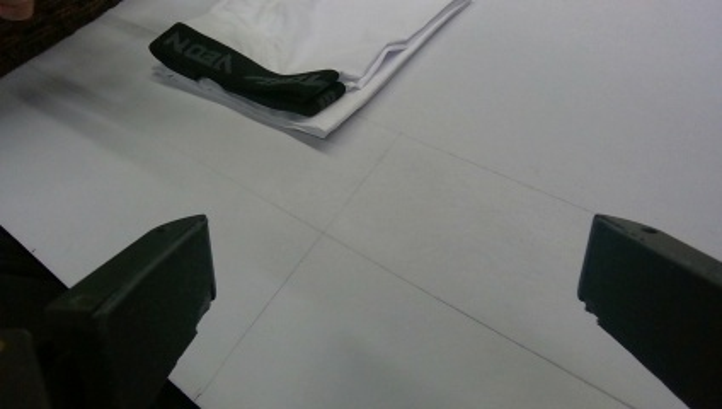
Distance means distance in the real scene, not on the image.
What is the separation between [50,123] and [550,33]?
16.53 inches

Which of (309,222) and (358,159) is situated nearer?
(309,222)

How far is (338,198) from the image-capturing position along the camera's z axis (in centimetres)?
23.8

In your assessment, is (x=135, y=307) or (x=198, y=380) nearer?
(x=135, y=307)

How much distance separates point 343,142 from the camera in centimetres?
26.2

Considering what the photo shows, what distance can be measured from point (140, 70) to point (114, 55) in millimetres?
42

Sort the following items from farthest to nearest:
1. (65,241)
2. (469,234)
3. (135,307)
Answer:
(65,241)
(469,234)
(135,307)

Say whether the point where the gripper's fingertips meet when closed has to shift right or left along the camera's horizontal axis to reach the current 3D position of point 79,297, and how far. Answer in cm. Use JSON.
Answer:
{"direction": "left", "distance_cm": 5.3}

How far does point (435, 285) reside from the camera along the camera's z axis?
0.202 m

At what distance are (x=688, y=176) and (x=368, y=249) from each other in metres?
0.201

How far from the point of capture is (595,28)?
1.009 ft

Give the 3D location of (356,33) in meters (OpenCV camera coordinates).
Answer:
(-0.003, -0.146, 0.316)

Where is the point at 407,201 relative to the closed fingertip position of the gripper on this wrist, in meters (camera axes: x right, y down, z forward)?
(0.021, -0.008, 0.119)

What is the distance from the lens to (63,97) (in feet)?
1.035

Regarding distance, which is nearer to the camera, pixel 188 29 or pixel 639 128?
pixel 639 128

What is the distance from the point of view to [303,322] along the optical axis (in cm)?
19.7

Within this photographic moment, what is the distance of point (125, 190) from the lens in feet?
0.838

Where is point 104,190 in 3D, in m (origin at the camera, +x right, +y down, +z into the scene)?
(-0.179, -0.010, 0.257)

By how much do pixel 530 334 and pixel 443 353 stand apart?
4.4cm

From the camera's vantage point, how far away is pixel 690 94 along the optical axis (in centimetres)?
25.9

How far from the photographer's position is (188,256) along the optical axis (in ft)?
0.258

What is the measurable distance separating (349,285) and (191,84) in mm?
220

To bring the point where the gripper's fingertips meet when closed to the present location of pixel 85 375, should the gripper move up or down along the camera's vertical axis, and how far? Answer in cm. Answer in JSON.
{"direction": "down", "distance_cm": 1.9}

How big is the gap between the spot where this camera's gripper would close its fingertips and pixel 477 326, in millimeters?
107

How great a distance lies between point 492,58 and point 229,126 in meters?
0.215

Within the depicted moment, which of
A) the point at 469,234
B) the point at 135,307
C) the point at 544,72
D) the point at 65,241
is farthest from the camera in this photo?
the point at 544,72

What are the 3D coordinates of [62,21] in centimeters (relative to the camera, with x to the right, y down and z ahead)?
(-29.1, -17.8, 35.9)
